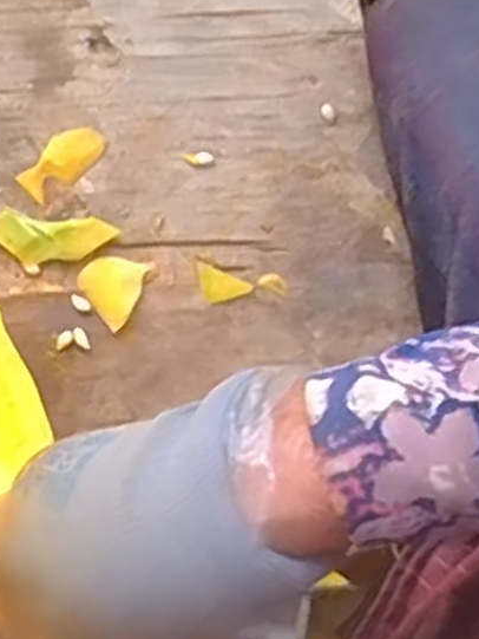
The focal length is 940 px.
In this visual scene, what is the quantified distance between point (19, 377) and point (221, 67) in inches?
8.43

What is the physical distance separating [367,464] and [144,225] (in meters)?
0.243

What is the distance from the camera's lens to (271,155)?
1.618ft

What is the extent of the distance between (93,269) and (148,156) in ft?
0.229

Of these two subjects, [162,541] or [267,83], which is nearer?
[162,541]

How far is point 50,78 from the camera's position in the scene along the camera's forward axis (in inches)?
19.22

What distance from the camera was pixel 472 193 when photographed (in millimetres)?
446

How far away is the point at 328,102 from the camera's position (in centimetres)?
50.5

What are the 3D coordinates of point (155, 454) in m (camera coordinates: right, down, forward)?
(-0.027, 0.042, 0.292)

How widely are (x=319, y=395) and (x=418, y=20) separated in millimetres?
267

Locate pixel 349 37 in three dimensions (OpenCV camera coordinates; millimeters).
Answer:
(59, -154, 519)

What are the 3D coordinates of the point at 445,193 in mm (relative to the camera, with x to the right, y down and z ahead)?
(95, -60, 454)

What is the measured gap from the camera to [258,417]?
0.273 metres

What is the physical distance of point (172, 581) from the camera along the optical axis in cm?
27.0

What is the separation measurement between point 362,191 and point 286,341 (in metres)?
0.092

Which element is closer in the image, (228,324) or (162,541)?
(162,541)

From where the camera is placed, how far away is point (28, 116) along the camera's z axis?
1.580ft

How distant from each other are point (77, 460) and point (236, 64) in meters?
0.277

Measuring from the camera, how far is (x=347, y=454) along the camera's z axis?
26.3cm

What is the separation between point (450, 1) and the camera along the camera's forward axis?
472 millimetres
